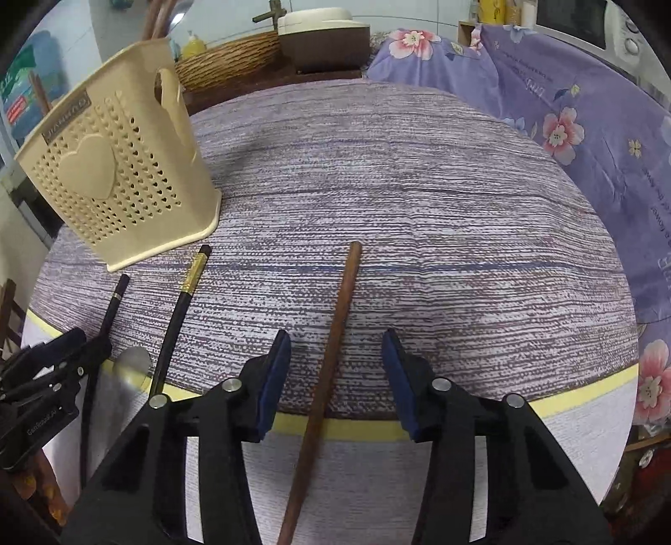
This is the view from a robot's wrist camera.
1. closer to camera: point column 433, row 133 or the brown chopstick near column 331, row 356?
A) point column 433, row 133 B) the brown chopstick near column 331, row 356
B
2. closer to camera: point column 436, row 114 or point column 298, row 297?
A) point column 298, row 297 B) point column 436, row 114
A
3. closer to camera: point column 169, row 374 or point column 204, row 145?
A) point column 169, row 374 B) point column 204, row 145
A
4. closer to camera: point column 391, row 288 or point column 164, row 235?
A) point column 391, row 288 B) point column 164, row 235
A
5. How far does the brown chopstick near column 331, row 356 sit from point column 204, row 145?
A) 23.1 cm B) 32.7 cm
B
